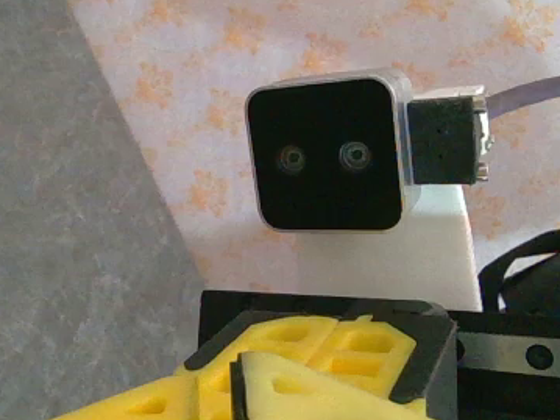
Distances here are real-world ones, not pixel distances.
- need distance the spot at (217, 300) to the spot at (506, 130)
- Around 516 millimetres.
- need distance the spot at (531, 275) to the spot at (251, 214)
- Around 476 millimetres.
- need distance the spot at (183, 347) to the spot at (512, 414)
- Around 438 millimetres.
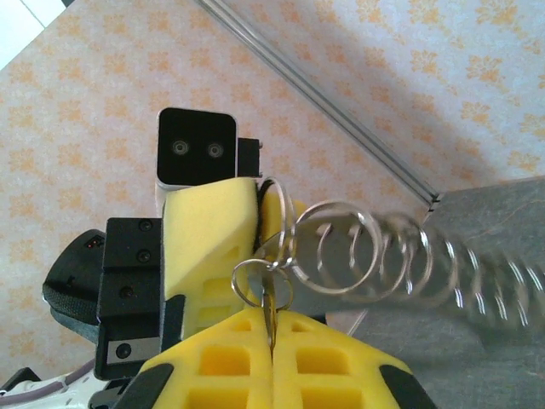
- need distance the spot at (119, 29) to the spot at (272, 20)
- Around 345 millimetres.
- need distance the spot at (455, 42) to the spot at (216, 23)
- Around 540 millimetres.
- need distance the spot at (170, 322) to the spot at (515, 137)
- Around 633 millimetres.
